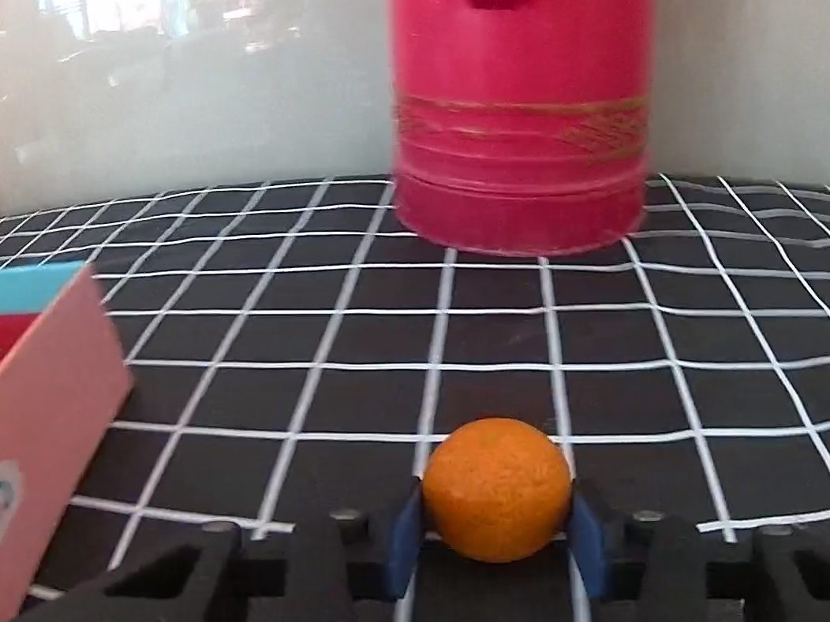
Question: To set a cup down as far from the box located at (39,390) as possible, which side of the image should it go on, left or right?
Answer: right

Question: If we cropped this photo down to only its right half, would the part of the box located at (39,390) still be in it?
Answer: no

